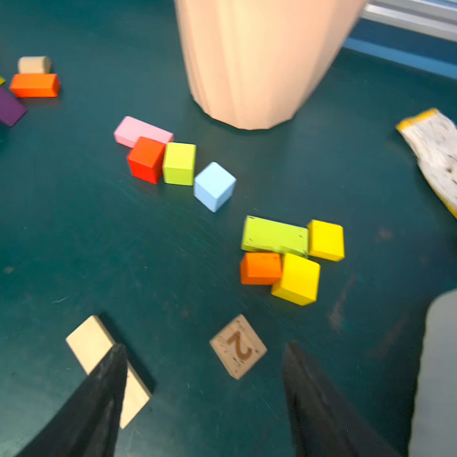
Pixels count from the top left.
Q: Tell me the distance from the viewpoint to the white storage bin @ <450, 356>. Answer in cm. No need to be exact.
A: It's roughly 19cm from the lens.
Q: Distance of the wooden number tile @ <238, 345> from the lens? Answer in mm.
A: Approximately 194mm.
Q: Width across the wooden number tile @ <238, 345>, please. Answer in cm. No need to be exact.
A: Close to 3cm.
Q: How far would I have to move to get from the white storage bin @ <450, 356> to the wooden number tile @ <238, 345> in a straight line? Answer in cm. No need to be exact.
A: Estimated: 15cm.
